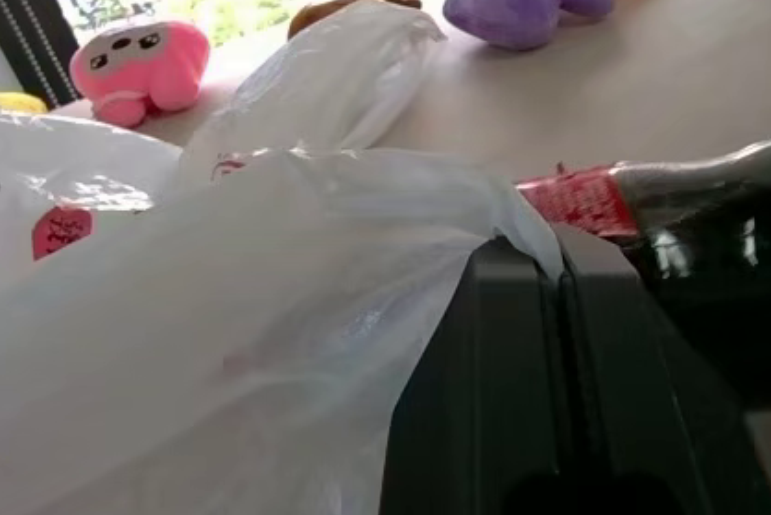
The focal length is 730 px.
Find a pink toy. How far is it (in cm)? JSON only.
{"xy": [133, 71], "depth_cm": 57.9}
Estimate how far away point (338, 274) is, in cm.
11.2
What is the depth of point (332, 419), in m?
0.112
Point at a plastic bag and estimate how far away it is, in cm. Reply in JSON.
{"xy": [301, 292], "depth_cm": 11.3}
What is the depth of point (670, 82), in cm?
39.5
